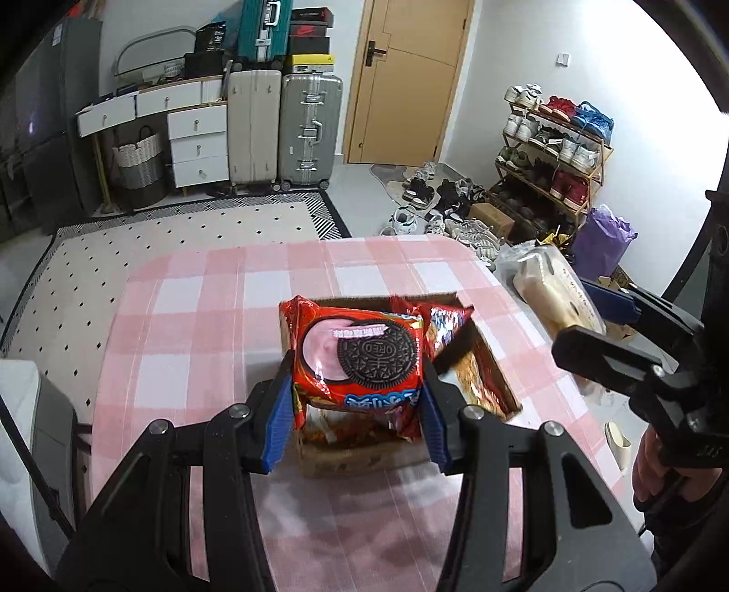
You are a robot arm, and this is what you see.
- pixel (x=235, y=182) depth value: 175.3 centimeters.
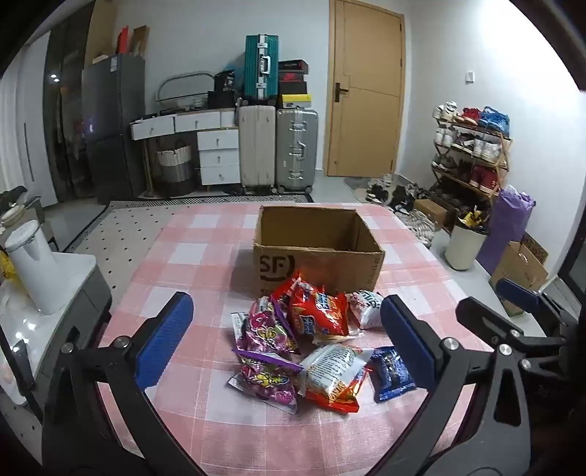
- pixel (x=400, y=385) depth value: 24.1 centimeters.
